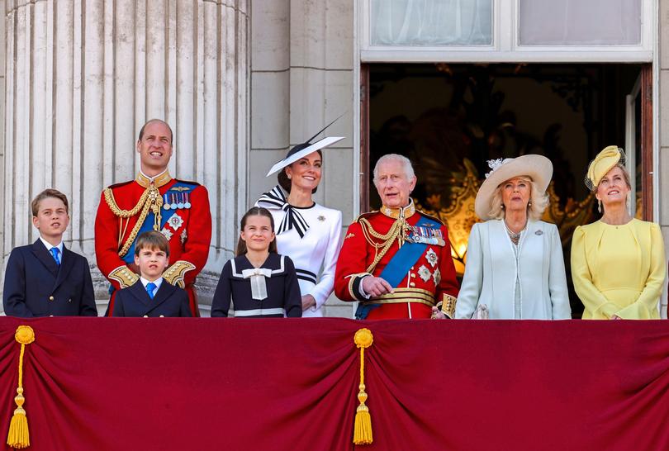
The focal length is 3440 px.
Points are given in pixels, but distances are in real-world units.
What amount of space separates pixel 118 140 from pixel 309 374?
477 centimetres

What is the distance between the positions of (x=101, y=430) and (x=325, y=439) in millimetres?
1132

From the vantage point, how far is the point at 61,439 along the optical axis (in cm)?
1739

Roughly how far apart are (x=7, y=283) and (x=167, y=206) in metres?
1.40

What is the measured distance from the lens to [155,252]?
18656 millimetres

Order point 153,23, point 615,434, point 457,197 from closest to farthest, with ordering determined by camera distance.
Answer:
1. point 615,434
2. point 153,23
3. point 457,197

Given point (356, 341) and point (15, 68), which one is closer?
point (356, 341)

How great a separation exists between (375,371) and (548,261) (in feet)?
6.25

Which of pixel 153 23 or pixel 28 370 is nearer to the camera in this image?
pixel 28 370

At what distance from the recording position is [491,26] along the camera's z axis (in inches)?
969

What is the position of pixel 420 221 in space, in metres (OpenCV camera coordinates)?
(0.50, -0.02, 19.80)

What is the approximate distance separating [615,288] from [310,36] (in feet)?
19.4

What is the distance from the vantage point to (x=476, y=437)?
1727 cm

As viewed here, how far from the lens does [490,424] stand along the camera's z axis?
56.7ft

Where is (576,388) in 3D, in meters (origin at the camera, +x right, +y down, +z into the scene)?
(1.22, 0.82, 17.33)

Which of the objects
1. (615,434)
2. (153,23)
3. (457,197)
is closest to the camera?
(615,434)

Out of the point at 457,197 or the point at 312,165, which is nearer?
the point at 312,165

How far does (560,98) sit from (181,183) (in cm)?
1352

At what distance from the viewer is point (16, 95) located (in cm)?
2231

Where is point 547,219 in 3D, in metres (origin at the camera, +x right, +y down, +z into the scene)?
(2.03, -0.06, 32.91)

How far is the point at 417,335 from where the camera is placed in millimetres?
17516

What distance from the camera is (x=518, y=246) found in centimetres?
1909

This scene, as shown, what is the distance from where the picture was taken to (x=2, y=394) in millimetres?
17469
